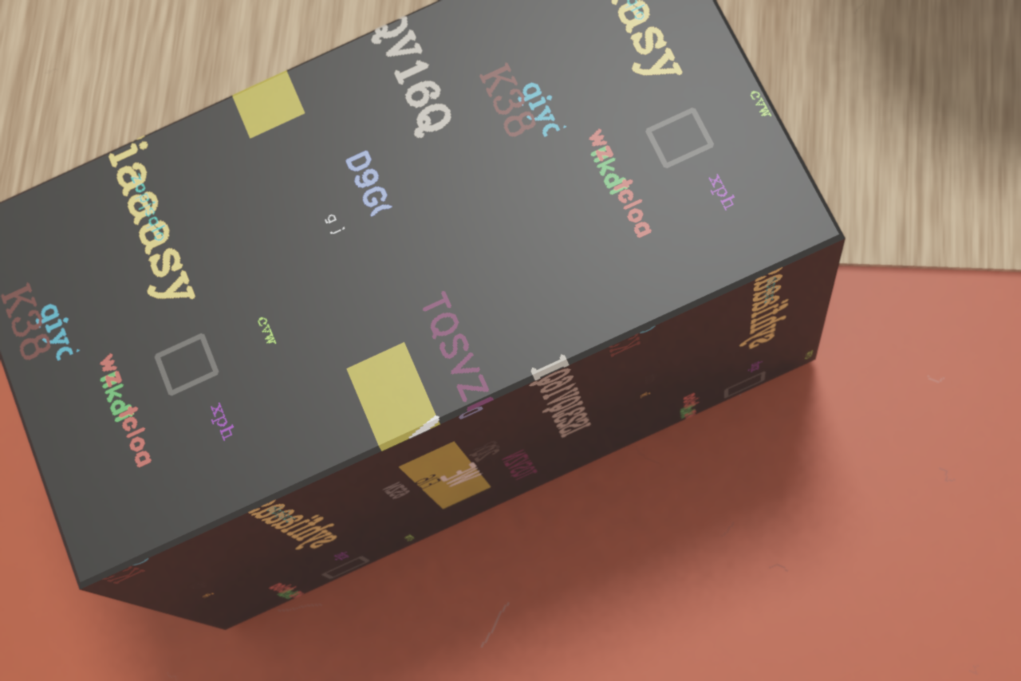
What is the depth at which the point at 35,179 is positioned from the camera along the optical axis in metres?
0.339

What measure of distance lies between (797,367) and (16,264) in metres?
0.149

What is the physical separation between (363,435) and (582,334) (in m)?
0.037

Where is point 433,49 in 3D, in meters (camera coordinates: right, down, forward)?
(-0.013, -0.048, 0.252)

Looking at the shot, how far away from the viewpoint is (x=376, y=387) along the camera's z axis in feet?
0.780

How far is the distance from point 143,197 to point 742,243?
97mm

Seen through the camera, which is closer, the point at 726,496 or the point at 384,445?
the point at 384,445

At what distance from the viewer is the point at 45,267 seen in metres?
0.250

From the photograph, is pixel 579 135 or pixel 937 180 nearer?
pixel 579 135

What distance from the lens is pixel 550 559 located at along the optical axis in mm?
304

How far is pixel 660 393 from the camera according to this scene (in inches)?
10.91

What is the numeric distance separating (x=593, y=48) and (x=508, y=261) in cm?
3.8

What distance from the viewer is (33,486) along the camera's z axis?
32.2 centimetres

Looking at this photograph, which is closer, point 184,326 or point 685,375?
point 184,326

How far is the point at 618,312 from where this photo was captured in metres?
0.236

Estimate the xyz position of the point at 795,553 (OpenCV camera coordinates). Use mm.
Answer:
(55, 41, 299)

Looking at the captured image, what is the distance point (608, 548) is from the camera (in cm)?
30.4
